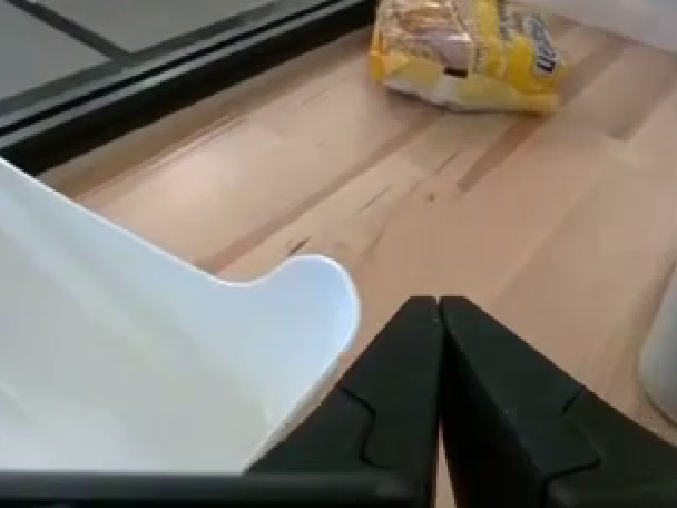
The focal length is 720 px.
Of the two, pixel (497, 297) and pixel (462, 375), the one nearest the camera is pixel (462, 375).
The estimated depth of pixel (34, 59) from the camera is 2187 mm.
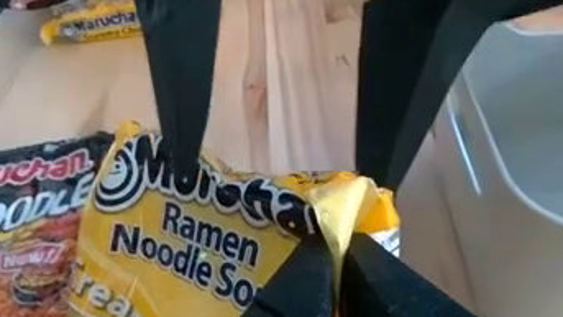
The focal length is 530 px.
Of the two, pixel (325, 0) and pixel (82, 266), the one nearest the camera is pixel (82, 266).
The estimated depth of pixel (258, 225) from the camera is 134 mm.
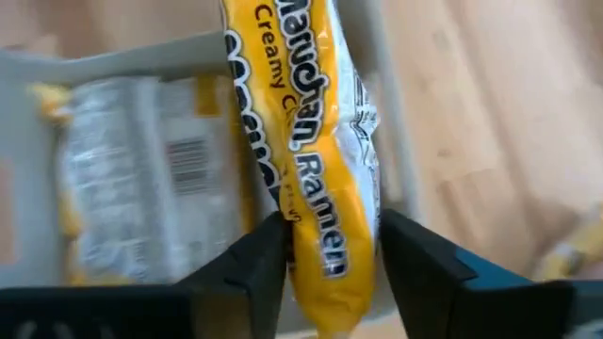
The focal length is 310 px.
Of the two, pixel (270, 244) and pixel (31, 257), the one nearest the camera is pixel (270, 244).
The estimated depth of pixel (392, 23) from the camera is 197 mm.
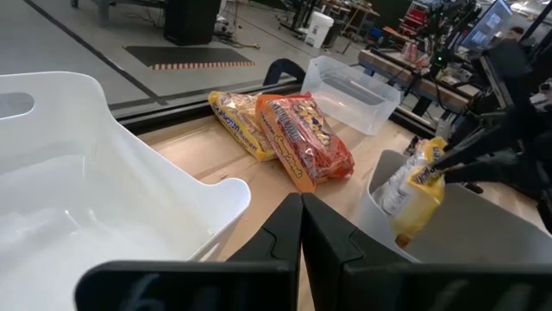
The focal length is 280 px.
Of the two, pixel (366, 60) and pixel (404, 173), the one nearest the camera is pixel (404, 173).
The estimated depth of pixel (23, 241) from the camera is 186 mm.
